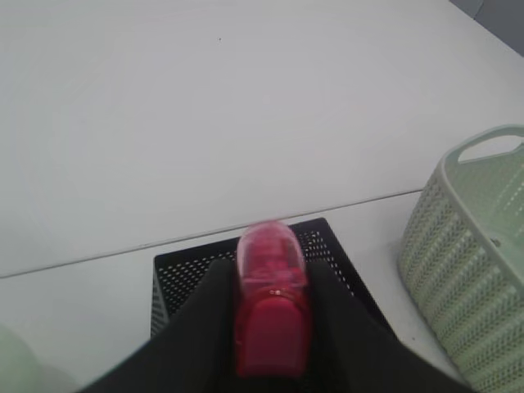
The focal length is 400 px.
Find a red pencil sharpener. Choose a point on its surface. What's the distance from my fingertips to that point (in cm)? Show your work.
Where the fingertips would meet: pixel (270, 288), depth ≈ 12.0 cm
Red pencil sharpener: pixel (272, 307), depth ≈ 9.2 cm
Forward = object depth - fingertip depth = 9.2 - 12.0 = -2.8 cm
Right of the fingertips ≈ 0.0 cm
Down from the fingertips ≈ -0.3 cm
Distance = √(forward² + right² + down²) = √((-2.8)² + 0.0² + (-0.3)²) = 2.8 cm
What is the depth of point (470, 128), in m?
0.456
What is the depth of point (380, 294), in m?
0.280
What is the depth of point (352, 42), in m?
0.543
